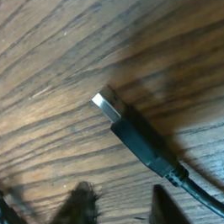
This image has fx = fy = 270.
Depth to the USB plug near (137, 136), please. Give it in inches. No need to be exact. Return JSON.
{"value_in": 4}
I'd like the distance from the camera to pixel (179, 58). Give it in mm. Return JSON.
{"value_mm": 96}
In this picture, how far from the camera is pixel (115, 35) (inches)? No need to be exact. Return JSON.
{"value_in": 4}
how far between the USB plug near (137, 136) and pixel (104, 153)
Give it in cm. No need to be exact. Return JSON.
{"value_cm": 3}
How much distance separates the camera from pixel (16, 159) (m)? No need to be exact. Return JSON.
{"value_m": 0.15}
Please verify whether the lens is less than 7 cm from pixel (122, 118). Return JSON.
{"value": false}
